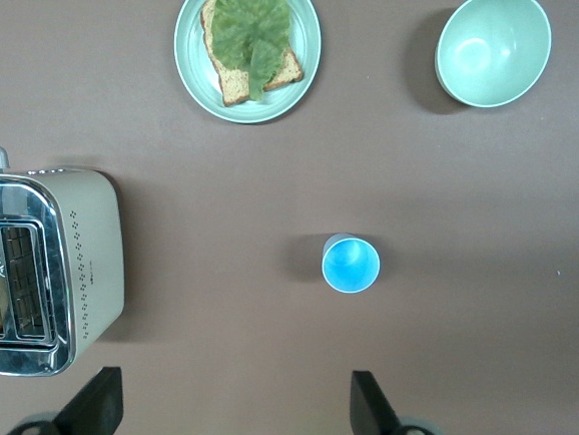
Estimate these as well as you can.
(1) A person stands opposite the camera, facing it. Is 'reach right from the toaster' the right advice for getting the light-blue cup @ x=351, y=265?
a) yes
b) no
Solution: b) no
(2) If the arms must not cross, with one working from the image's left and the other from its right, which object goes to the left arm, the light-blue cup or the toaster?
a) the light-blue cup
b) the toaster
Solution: b) the toaster
